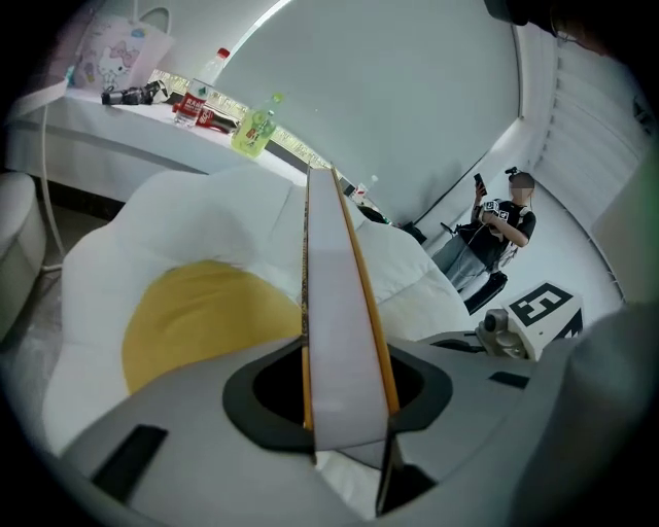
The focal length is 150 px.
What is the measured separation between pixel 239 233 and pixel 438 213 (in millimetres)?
1623

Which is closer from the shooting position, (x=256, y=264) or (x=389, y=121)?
(x=256, y=264)

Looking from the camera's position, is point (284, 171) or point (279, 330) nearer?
point (279, 330)

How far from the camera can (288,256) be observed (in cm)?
37.7

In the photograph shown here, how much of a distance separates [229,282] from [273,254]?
5.07 inches

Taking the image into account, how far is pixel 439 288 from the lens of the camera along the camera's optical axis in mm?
322

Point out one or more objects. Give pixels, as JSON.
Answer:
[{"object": "book", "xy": [332, 278]}]

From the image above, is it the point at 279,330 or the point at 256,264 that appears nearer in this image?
the point at 279,330

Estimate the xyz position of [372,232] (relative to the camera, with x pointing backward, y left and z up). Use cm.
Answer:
(-40.8, -11.4, 8.1)

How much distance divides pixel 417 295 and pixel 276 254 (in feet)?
1.132

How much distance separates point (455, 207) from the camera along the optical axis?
1180 mm

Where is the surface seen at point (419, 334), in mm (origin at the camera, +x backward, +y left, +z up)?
(-266, -176, -142)

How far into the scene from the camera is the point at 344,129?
541 mm

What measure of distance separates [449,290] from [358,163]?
0.695 metres

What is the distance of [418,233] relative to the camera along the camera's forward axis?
4.153 feet

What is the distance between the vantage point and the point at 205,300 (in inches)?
8.17

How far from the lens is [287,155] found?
0.618m

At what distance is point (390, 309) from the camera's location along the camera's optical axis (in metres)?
0.318
